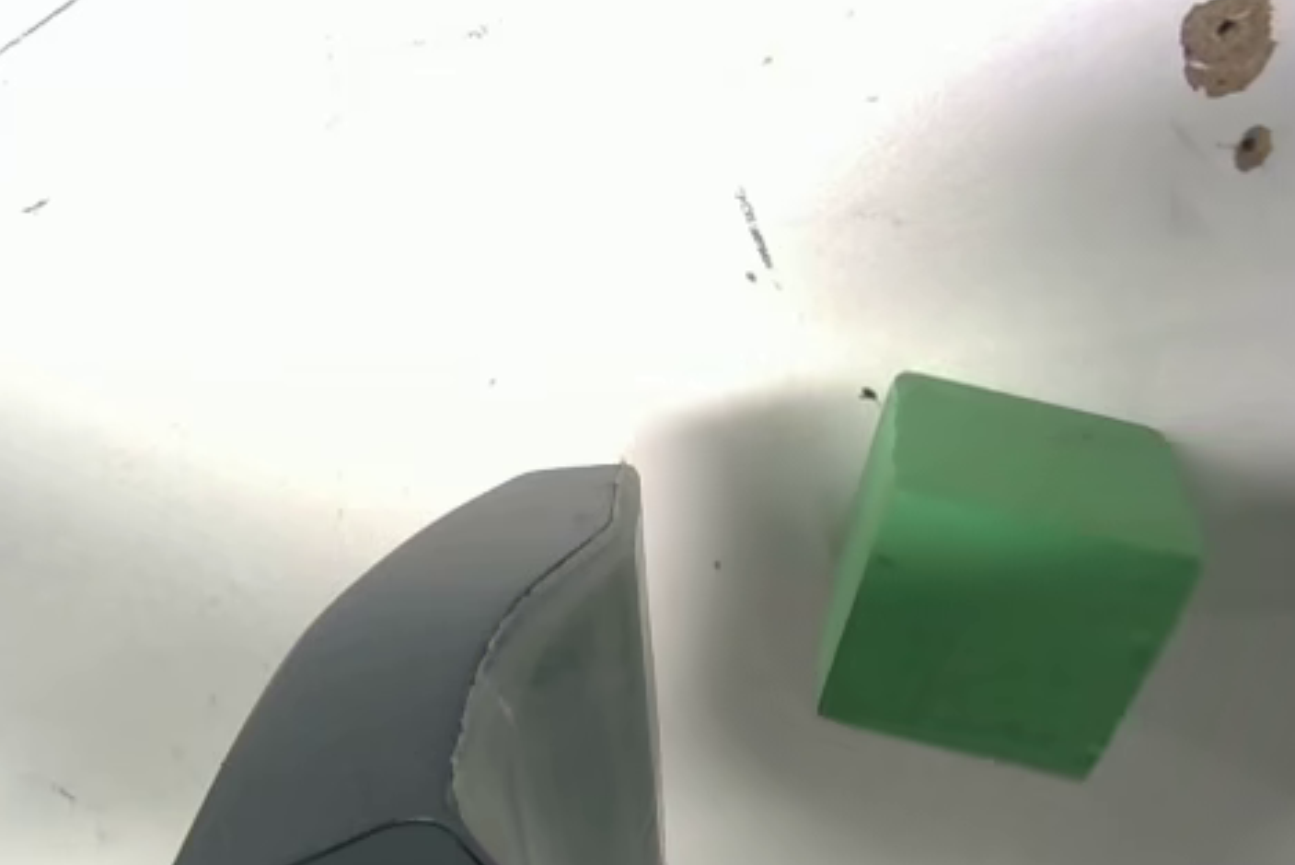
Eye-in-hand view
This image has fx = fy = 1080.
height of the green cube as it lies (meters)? 0.038
